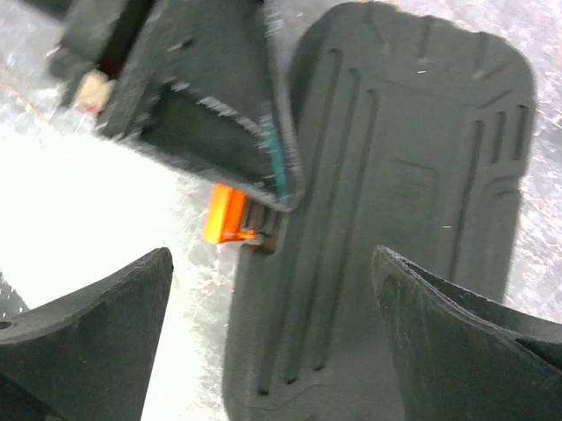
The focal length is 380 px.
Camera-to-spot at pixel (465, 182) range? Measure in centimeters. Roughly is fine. 20 centimetres
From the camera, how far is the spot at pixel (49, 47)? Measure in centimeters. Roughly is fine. 23 centimetres
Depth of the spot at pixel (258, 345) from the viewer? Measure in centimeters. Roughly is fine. 18 centimetres
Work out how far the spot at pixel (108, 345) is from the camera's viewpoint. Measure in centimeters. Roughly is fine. 9 centimetres
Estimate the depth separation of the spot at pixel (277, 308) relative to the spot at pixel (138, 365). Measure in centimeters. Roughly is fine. 7 centimetres
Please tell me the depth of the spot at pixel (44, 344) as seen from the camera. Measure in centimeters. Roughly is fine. 7 centimetres
